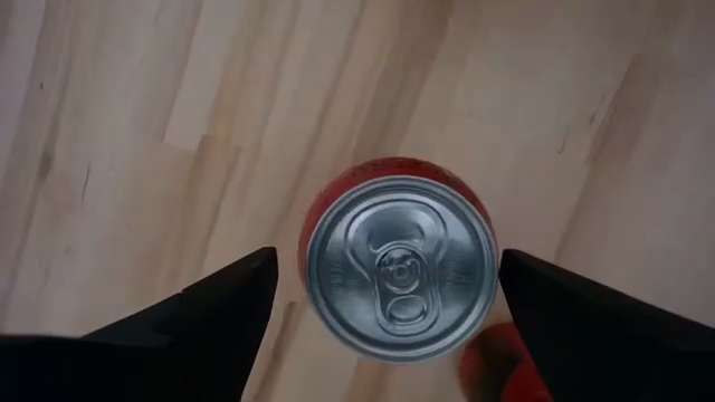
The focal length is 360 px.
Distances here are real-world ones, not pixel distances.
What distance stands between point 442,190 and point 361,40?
149mm

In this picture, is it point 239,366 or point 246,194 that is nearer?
point 239,366

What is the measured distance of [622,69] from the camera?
0.696 feet

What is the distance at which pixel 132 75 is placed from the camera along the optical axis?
0.218m

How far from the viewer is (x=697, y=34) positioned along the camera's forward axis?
8.25 inches

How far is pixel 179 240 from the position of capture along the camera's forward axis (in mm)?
226

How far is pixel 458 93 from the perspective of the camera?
21.6cm

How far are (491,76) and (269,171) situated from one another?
14.5 cm

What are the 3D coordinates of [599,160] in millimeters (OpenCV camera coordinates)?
(145, -27, 217)

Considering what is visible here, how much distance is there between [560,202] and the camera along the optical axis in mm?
220

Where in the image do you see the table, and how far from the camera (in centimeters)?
(133,133), 22.1 centimeters

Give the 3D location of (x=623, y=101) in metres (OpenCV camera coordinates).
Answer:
(0.158, -0.062, 0.214)

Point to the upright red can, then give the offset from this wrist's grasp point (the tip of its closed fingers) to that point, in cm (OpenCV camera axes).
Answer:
[399, 271], offset (0.1, 0.0, -0.6)

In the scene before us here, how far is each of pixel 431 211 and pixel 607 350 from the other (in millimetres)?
50

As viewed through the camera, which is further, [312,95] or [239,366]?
[312,95]

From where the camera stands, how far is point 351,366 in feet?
0.756

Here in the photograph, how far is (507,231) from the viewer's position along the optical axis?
8.73 inches

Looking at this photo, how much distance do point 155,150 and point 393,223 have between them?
0.606 ft
